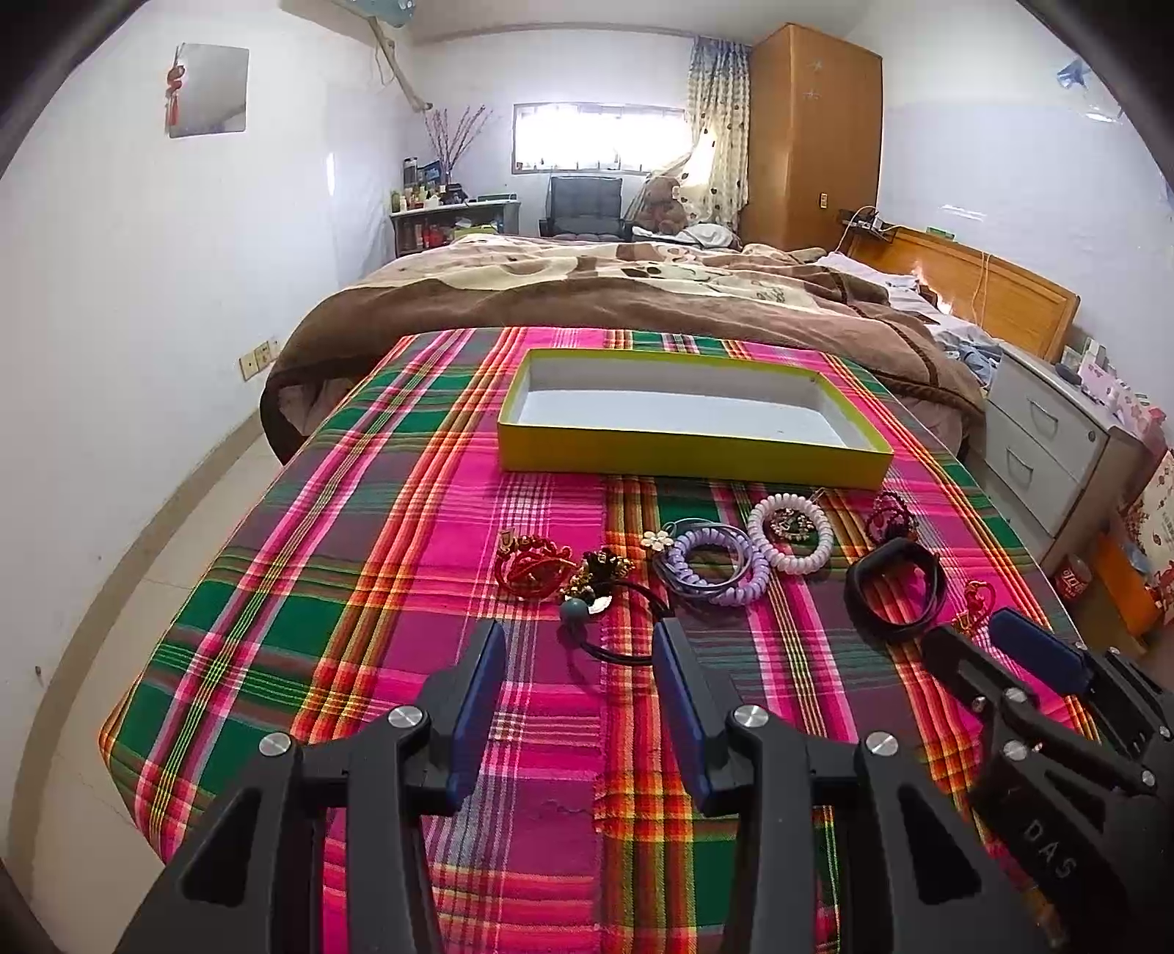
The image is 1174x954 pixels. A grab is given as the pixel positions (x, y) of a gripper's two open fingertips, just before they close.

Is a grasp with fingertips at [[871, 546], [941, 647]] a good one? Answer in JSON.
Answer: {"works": true}

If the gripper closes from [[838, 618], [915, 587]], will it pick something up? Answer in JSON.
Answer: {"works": false, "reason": "finger_hits_object"}

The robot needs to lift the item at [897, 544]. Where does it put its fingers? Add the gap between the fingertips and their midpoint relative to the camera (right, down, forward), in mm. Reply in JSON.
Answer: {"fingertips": [[841, 553], [944, 636]], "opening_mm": 80, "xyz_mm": [170, 44, 201]}

